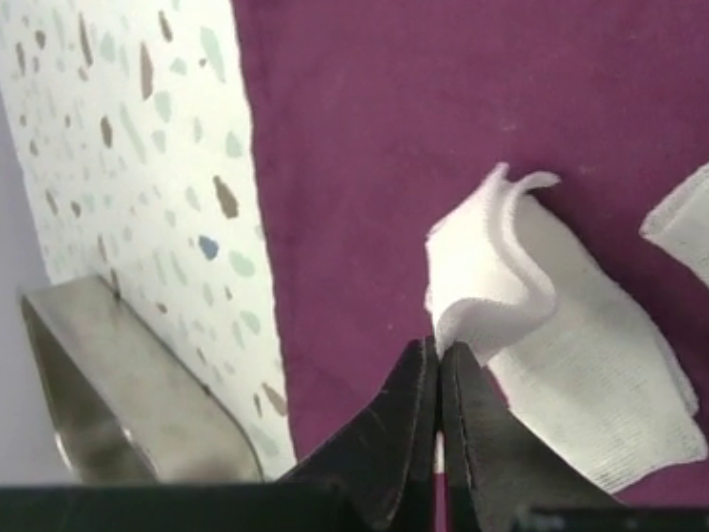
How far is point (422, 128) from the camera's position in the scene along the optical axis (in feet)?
0.608

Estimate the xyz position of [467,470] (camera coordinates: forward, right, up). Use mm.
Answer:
(83, 13, -23)

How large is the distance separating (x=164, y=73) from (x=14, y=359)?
0.478 m

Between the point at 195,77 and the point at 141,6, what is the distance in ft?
0.154

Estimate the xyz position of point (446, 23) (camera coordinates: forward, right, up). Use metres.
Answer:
(0.167, 0.021, 0.054)

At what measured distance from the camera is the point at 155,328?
1.444 ft

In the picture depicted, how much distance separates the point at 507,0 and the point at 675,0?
39 mm

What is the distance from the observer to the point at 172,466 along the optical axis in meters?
0.347

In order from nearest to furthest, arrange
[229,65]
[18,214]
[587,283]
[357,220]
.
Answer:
[587,283], [357,220], [229,65], [18,214]

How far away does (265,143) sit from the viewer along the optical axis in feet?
0.817

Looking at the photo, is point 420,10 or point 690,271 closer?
point 690,271

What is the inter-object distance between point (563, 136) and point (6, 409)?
69.1 centimetres

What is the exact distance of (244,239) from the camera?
0.301 metres

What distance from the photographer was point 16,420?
73.1cm

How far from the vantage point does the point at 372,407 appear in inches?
4.21

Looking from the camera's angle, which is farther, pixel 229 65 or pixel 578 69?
pixel 229 65

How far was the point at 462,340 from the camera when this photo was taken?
0.141 m

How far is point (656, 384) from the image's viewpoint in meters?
0.146

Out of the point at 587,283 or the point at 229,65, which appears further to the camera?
the point at 229,65

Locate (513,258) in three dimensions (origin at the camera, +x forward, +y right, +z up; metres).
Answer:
(0.146, 0.032, 0.002)

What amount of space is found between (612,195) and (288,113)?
12.1 centimetres

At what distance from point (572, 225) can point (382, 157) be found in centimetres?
6.6

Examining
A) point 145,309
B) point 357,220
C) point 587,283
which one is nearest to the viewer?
point 587,283
